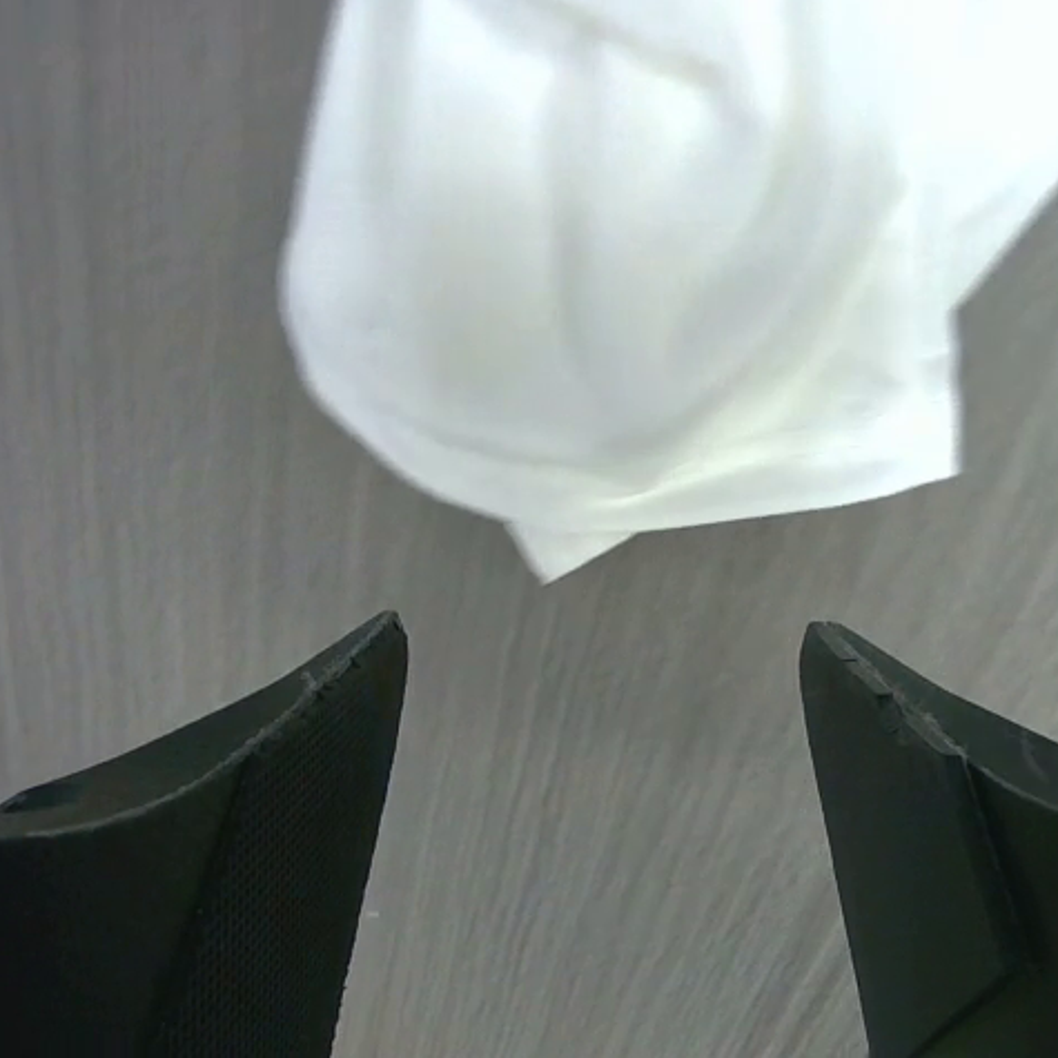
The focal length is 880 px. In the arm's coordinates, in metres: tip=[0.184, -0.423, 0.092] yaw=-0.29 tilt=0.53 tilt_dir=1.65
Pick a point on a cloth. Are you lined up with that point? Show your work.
Cloth: pixel (635, 250)
Going straight down, the gripper lands at: (666, 513)
Error right in the picture ≈ -0.005 m
Error up in the picture ≈ 0.060 m
Picture right, in the arm's axes = (cos(yaw), sin(yaw)) = (cos(-0.29), sin(-0.29)) = (0.958, -0.286)
Picture up, in the arm's axes = (-sin(yaw), cos(yaw)) = (0.286, 0.958)
Move = error right × picture right + error up × picture up = -0.005 × (0.958, -0.286) + 0.060 × (0.286, 0.958) = (0.012, 0.059) m
New position = tip + move = (0.184, -0.423) + (0.012, 0.059) = (0.196, -0.364) m
Length of the move = √(0.012² + 0.059²) = 0.060 m
Lined up (within 0.02 m)? 0.060 ≥ 0.02, so no
